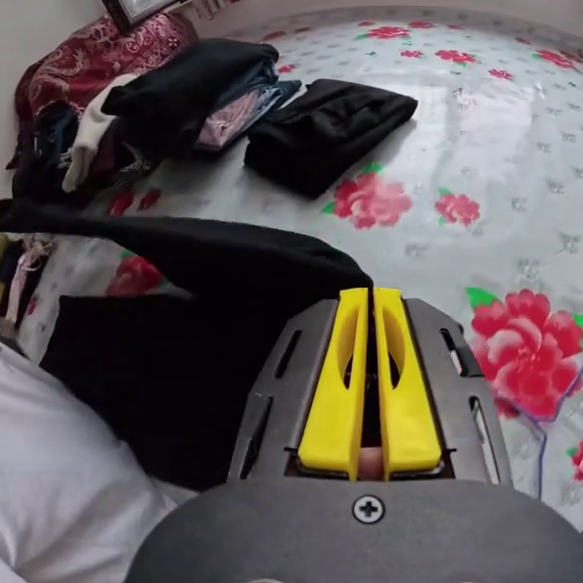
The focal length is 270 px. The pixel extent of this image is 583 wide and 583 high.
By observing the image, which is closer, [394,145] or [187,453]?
[187,453]

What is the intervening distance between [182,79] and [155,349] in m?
0.512

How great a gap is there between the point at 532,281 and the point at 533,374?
0.144 metres

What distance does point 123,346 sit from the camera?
19.26 inches

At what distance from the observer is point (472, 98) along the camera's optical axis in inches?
19.63

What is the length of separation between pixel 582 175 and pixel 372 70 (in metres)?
0.659

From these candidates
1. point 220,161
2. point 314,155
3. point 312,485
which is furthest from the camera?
point 220,161

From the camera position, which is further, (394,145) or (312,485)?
(394,145)

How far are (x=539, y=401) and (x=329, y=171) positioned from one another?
494 millimetres

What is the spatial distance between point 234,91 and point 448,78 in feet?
1.924

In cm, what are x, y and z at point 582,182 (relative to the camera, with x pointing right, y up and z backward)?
(57.4, 23.9, -31.8)

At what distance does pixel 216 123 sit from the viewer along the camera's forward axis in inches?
20.80

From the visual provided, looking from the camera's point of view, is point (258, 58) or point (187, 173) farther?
point (187, 173)

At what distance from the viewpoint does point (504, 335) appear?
11.51 inches

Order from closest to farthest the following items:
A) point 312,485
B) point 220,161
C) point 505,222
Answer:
point 312,485, point 505,222, point 220,161

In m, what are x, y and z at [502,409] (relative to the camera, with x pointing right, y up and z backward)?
(0.258, -0.152, -0.256)

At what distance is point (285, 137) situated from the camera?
1.557 ft

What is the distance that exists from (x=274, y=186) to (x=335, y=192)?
13.0 centimetres

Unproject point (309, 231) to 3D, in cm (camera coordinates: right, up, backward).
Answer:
(2.9, 10.2, -46.1)

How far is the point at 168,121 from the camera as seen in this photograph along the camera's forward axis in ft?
1.588

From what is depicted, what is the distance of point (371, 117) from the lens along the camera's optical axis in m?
0.454

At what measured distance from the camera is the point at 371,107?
0.467m

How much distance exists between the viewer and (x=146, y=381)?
0.439 m
